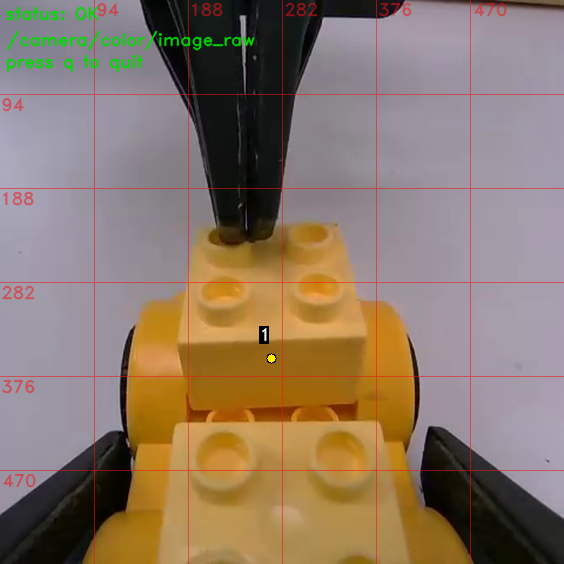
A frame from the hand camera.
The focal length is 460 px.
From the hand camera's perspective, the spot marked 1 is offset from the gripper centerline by 2.7 centimetres up.
